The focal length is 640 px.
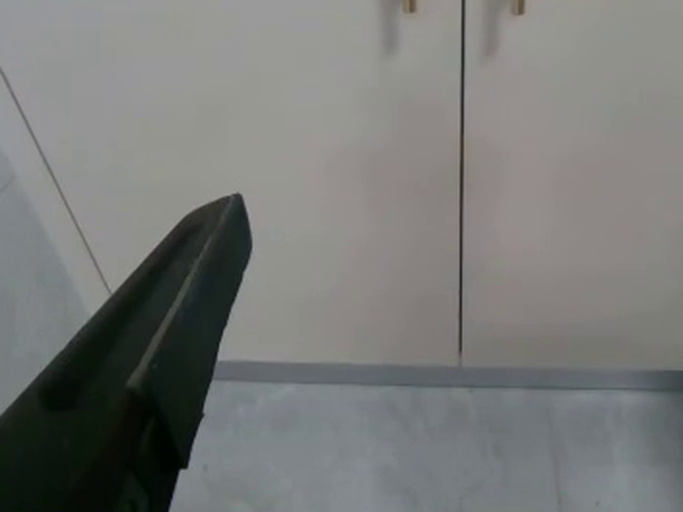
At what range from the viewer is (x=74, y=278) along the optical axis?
714mm

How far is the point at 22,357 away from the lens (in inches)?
25.81

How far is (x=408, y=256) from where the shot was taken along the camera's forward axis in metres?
0.626

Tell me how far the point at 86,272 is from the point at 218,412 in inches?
10.89

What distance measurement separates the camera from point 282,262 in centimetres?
65.5

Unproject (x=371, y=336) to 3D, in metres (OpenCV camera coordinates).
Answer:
(0.036, 0.090, 0.717)

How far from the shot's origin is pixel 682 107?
467 mm

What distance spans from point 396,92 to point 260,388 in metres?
0.514

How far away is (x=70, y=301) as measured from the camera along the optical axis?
2.358 feet

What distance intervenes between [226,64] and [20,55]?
0.164m

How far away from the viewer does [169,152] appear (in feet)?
1.902

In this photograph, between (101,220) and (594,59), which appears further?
(101,220)

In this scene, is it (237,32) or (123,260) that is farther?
(123,260)

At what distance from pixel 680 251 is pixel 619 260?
0.057 meters

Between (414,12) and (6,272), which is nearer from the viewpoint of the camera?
(414,12)

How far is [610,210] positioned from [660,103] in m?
0.113

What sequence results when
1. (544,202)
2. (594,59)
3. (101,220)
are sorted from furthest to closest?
(101,220)
(544,202)
(594,59)

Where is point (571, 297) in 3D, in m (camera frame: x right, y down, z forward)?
(0.239, 0.044, 0.630)

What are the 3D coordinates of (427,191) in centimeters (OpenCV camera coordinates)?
(7.9, -5.9, 56.7)

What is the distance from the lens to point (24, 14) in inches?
20.19

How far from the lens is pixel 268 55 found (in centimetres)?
50.1

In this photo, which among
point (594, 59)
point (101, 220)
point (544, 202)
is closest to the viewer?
point (594, 59)

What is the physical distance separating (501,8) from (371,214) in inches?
8.83
